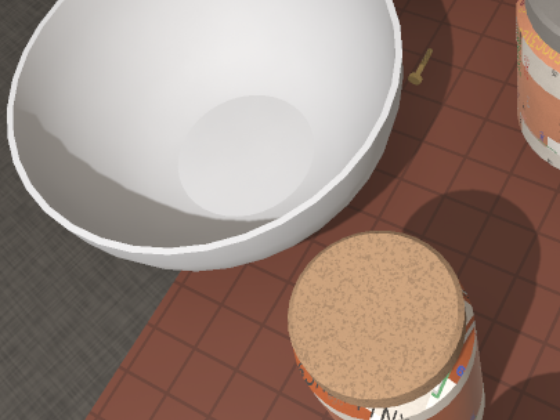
Operator: Find the distance between pixel (120, 162) and the camera. No need to be exact.
Robot: Looks like 46 centimeters.
Operator: Less than 80 centimeters from the camera: is that where the bowl at (209, 93) is?
Robot: yes
Operator: Based on this photo, what's the distance between pixel (285, 122) and the bowl at (209, 93)? No need to be exact.
Robot: That's roughly 5 centimeters.
Operator: Which of pixel (432, 279) and pixel (295, 159) is the camera farther from?
Robot: I think pixel (295, 159).
